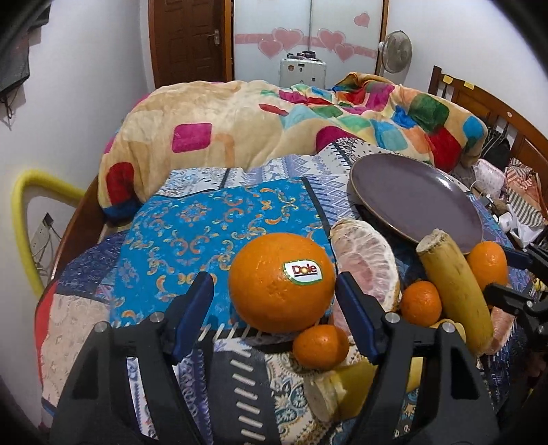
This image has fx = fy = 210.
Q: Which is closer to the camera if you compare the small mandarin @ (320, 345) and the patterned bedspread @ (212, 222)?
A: I'd say the small mandarin.
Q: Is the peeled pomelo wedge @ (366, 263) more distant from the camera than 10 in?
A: no
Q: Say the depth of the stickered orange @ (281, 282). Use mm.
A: 101 mm or so.
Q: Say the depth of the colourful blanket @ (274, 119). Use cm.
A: 46 cm from the camera.
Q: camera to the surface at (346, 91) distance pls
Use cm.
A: 91 cm from the camera.
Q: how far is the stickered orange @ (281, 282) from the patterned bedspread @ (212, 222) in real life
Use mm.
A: It's about 122 mm.
